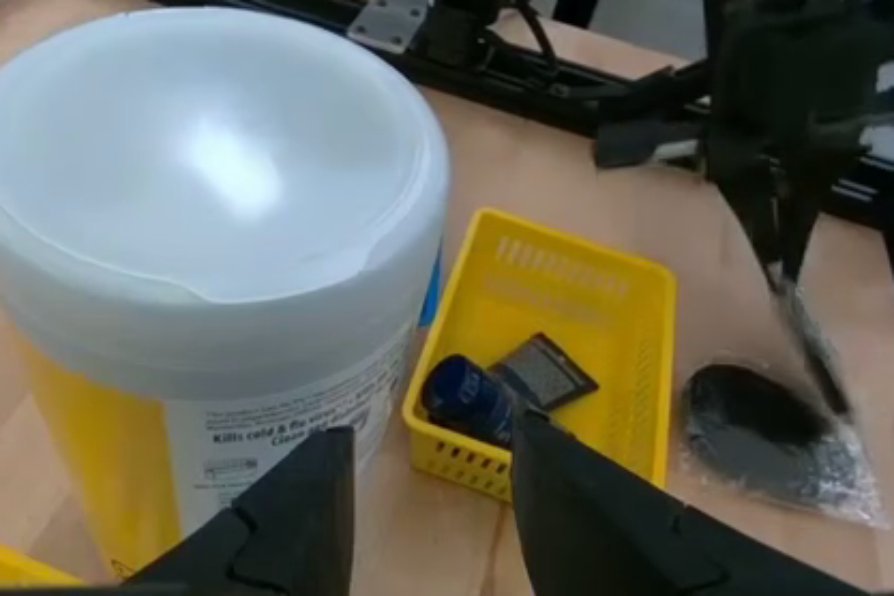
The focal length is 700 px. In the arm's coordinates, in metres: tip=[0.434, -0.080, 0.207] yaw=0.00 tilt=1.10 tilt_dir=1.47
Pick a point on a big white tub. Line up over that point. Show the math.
Big white tub: at (211, 249)
Where the gripper would land: below the picture
Error right in the picture ≈ -0.039 m
Error up in the picture ≈ 0.035 m
Picture right, in the arm's axes = (cos(yaw), sin(yaw)) = (cos(0.00), sin(0.00)) = (1.000, 0.000)
Picture up, in the arm's axes = (-sin(yaw), cos(yaw)) = (0.000, 1.000)
Move = error right × picture right + error up × picture up = -0.039 × (1.000, 0.000) + 0.035 × (0.000, 1.000) = (-0.039, 0.035) m
Target = tip + move = (0.434, -0.080) + (-0.039, 0.035) = (0.395, -0.045) m
Length of the move = √((-0.039)² + 0.035²) = 0.052 m
Already lined up (within 0.02 m)? 0.052 ≥ 0.02, so no
